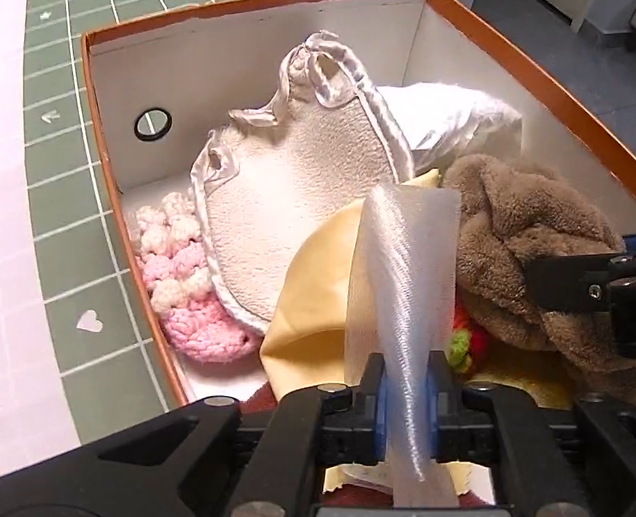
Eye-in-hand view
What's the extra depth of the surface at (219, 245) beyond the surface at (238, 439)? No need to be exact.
around 0.16 m
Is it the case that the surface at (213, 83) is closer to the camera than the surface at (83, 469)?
no
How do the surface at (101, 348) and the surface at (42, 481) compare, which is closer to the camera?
the surface at (42, 481)
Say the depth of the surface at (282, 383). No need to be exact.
around 0.21 m
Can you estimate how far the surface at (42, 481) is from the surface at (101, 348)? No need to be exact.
around 0.20 m
